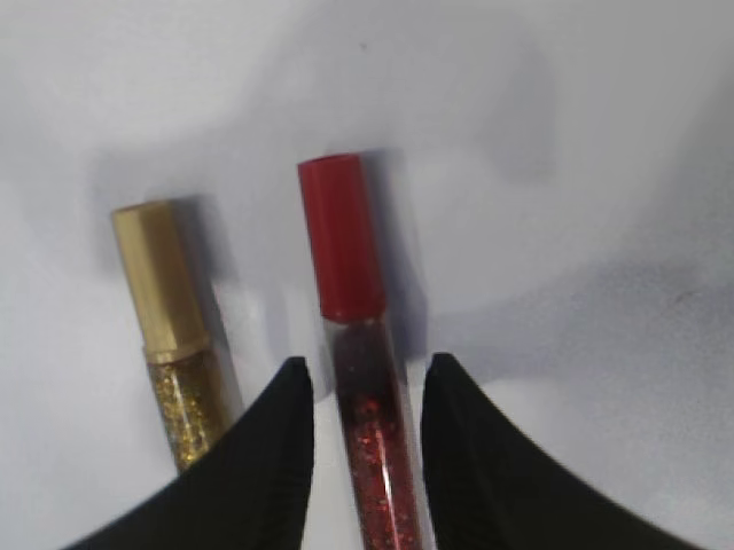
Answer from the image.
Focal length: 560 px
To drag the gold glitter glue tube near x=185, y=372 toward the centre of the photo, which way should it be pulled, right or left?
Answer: Right
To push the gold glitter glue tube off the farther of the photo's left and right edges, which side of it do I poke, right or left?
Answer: Left
